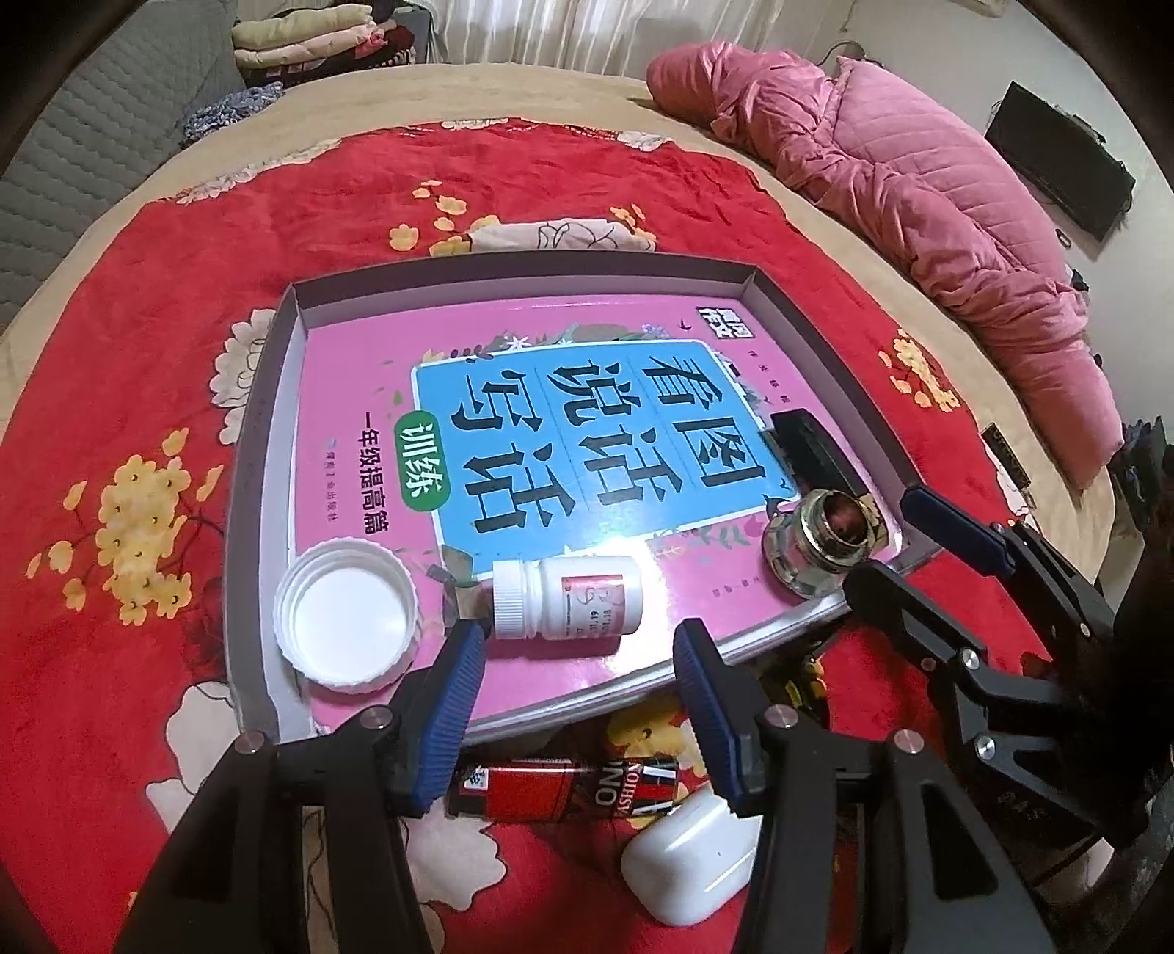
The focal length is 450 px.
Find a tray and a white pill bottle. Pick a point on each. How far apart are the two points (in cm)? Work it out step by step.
Tray: pixel (254, 470), depth: about 14.0 cm
White pill bottle: pixel (564, 605), depth: about 13.2 cm
Offset in the image plane: about 12.9 cm
Depth offset = 14.0 - 13.2 = 0.8 cm
Total distance = sqrt(offset in the image plane^2 + depth offset^2) = sqrt(12.9^2 + 0.8^2) = 12.9 cm
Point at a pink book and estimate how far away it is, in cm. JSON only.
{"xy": [513, 411], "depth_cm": 19.8}
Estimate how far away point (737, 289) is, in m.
0.28
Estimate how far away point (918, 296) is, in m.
0.48
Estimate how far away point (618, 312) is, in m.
0.25
